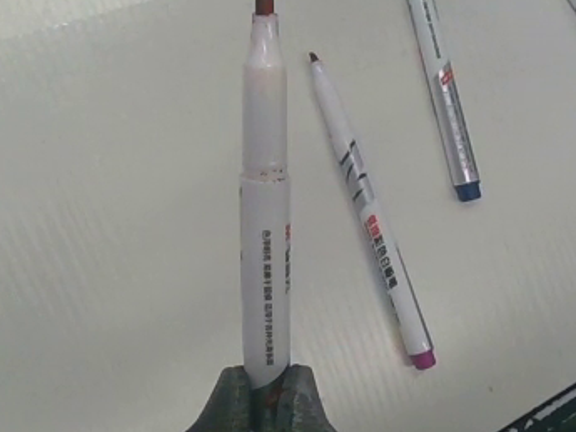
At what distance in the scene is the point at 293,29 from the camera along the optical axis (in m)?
0.258

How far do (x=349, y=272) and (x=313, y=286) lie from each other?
17mm

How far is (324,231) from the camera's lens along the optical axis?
25.4 cm

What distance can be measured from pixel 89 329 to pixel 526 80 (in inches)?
8.42

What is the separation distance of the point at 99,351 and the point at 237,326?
0.050m

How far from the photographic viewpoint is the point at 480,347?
0.274 metres

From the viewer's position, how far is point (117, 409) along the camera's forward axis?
223 millimetres

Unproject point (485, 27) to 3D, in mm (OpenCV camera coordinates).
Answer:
(86, -82, 288)

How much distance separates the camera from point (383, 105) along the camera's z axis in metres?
0.268

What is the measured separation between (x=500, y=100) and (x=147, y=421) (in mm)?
199

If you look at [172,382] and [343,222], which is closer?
[172,382]

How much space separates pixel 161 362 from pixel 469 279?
13.4 cm

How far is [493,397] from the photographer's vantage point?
0.901 feet

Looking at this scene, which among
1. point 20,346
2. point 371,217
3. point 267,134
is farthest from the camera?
point 371,217

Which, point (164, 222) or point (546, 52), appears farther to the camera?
point (546, 52)

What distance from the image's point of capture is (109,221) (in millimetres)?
228

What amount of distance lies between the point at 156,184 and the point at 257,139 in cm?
12.0

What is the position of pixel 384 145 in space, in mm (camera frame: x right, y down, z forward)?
(40, -28, 267)

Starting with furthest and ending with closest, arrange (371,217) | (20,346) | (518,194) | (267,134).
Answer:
(518,194) → (371,217) → (20,346) → (267,134)

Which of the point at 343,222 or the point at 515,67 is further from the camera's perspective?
the point at 515,67

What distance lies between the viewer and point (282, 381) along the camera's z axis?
0.132 meters

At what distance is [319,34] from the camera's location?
0.261 m

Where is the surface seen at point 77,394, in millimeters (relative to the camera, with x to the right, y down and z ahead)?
(-72, 61, 219)
